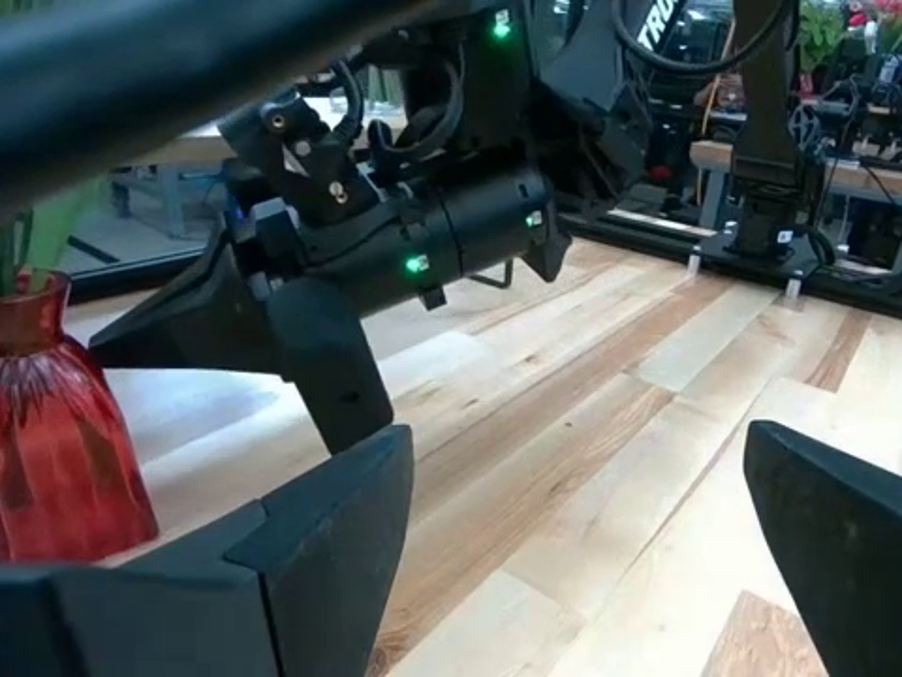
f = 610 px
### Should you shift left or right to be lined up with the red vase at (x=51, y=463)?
Left.

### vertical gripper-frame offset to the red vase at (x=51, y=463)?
Down: 6.5cm.

